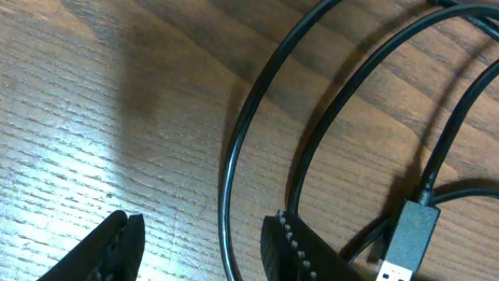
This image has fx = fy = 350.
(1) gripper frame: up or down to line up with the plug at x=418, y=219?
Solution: down
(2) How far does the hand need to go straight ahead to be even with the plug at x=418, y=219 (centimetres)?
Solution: 3.5
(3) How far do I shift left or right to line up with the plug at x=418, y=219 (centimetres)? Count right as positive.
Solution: 8.7
